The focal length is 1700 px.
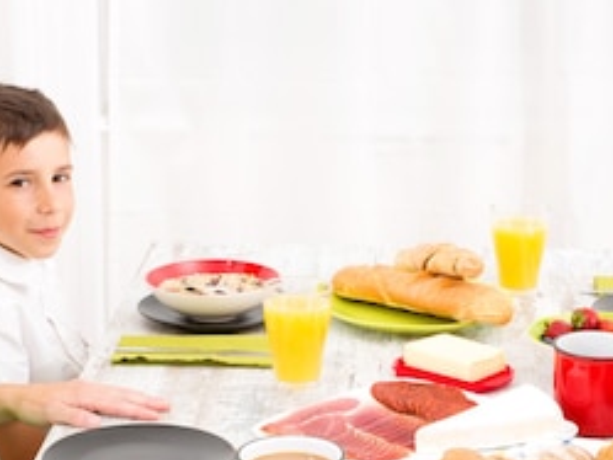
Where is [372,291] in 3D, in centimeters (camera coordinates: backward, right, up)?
(-232, 9, -8)

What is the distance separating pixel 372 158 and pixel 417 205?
135 millimetres

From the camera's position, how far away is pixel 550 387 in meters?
2.04

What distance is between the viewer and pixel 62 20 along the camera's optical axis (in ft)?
11.0

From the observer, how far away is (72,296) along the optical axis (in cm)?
349

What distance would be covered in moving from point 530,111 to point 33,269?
136cm

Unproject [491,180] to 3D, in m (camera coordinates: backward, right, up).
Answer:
(-3.46, 0.38, 0.10)

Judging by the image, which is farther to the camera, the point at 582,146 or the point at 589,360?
the point at 582,146

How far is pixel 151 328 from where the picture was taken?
7.52 feet

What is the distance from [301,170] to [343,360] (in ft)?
4.36

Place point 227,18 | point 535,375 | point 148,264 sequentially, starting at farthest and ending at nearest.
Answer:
point 227,18 > point 148,264 > point 535,375

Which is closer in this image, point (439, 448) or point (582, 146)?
point (439, 448)

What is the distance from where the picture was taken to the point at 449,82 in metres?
3.41

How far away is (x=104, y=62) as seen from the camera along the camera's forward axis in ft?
11.4

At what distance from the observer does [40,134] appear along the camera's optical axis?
244 cm

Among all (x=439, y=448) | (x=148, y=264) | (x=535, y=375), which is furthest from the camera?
(x=148, y=264)

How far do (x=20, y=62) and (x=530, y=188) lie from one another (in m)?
1.03

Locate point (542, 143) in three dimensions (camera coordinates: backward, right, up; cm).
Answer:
(-343, 48, 17)

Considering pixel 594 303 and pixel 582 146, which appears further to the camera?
pixel 582 146

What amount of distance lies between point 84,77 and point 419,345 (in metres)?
1.48

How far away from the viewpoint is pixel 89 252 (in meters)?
3.47

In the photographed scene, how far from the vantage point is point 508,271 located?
2.49m

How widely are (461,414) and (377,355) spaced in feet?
1.27
